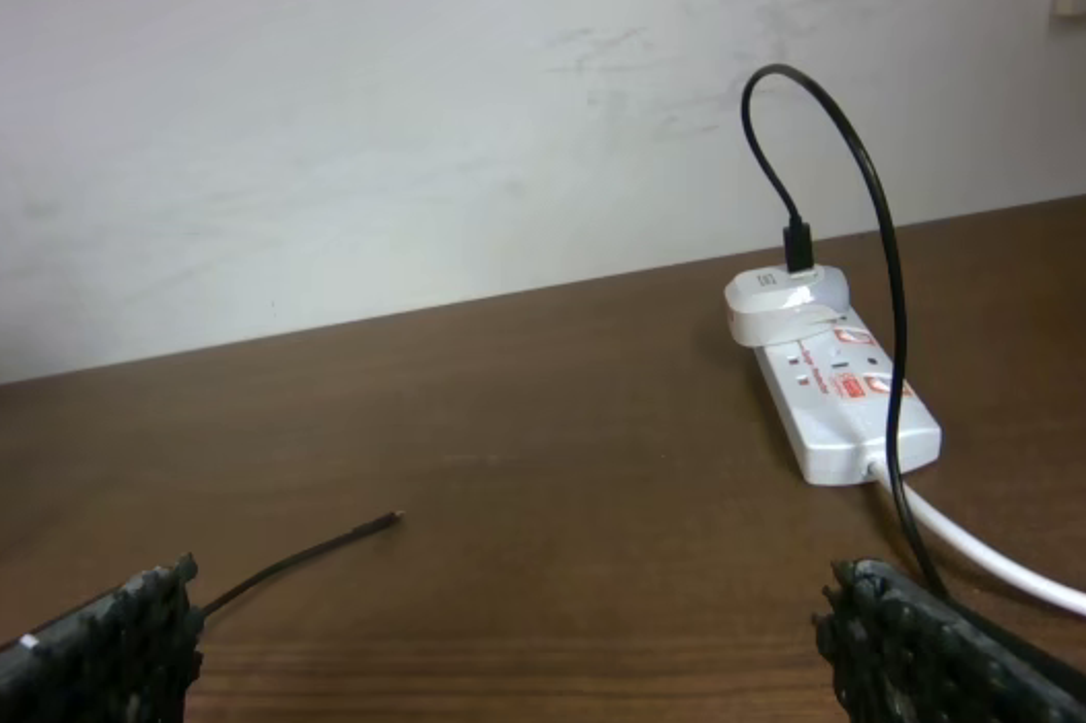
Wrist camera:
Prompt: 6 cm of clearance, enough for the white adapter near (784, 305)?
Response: yes

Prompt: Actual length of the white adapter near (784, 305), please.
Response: 71 mm

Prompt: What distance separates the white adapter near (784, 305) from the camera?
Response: 394 mm

